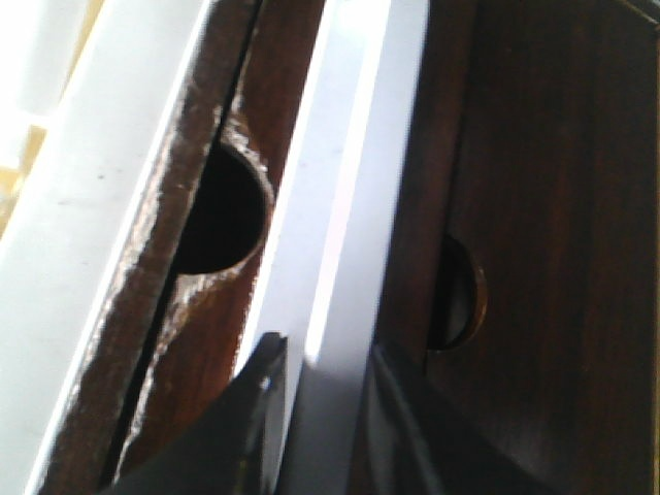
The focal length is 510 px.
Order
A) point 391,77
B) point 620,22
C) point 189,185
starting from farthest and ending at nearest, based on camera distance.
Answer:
1. point 620,22
2. point 189,185
3. point 391,77

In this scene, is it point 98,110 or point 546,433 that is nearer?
point 98,110

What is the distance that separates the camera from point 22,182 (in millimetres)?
139

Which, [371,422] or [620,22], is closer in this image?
[371,422]

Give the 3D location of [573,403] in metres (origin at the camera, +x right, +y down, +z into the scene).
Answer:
(0.085, 0.062, 0.179)

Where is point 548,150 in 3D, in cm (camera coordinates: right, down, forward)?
(8.5, -3.0, 20.1)

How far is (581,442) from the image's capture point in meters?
0.177

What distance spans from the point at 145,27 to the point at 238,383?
0.385 feet

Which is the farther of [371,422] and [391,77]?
[391,77]

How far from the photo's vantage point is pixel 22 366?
0.128m

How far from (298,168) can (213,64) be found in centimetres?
4.7

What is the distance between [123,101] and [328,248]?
8.0 centimetres

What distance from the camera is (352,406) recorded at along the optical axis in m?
0.103

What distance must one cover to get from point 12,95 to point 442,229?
134mm

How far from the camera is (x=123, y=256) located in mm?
138

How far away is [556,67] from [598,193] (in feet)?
0.180

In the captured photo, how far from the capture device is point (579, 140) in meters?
0.209

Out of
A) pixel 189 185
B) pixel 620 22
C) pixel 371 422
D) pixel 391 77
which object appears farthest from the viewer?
pixel 620 22

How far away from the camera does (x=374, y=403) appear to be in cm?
10.1

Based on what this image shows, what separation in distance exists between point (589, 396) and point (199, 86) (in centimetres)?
16.9

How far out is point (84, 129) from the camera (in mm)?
143

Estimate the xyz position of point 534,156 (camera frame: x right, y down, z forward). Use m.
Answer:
(0.079, -0.027, 0.197)

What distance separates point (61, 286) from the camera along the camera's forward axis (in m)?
0.134
